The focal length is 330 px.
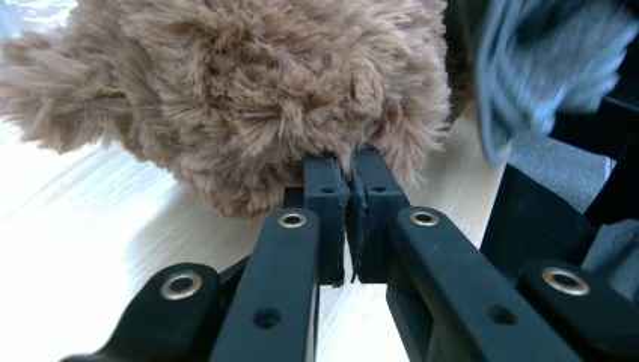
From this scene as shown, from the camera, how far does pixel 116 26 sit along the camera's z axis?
0.102 meters

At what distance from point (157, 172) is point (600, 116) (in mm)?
422

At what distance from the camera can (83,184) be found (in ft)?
0.580

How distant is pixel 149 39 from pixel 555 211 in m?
0.358

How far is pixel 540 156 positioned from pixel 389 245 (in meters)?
1.307

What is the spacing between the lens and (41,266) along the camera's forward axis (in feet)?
0.488

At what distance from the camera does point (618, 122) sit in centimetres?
33.0

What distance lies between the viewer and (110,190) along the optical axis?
0.178 m

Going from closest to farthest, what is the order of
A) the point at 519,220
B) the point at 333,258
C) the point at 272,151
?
the point at 333,258 → the point at 272,151 → the point at 519,220

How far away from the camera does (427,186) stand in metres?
0.219

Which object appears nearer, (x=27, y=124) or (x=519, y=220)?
(x=27, y=124)

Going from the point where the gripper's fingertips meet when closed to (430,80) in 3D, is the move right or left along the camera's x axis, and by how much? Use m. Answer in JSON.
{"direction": "right", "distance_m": 0.032}

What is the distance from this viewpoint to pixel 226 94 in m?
0.101

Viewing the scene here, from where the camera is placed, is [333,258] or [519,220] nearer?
[333,258]

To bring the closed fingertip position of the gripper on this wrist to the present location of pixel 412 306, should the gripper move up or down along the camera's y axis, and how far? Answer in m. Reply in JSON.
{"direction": "down", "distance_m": 0.034}

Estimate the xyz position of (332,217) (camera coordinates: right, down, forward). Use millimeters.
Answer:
(3, 10, 85)

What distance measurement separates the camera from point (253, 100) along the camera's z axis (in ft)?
0.326

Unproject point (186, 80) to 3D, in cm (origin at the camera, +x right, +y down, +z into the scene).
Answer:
(-4.1, -3.1, 10.0)

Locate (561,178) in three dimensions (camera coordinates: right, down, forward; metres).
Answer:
(0.807, -0.009, 1.083)

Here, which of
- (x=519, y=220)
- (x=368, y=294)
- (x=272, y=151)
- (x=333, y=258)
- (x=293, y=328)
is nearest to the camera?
(x=293, y=328)

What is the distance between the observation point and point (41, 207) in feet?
0.543

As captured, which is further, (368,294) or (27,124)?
(368,294)

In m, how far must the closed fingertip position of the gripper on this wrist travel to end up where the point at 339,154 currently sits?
0.005

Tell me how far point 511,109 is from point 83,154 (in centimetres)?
23.2

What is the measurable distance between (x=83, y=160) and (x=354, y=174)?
0.171 meters

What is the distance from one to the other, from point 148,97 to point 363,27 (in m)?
0.074

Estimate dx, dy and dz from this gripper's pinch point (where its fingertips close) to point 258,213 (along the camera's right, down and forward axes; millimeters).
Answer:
(-29, 18, 24)
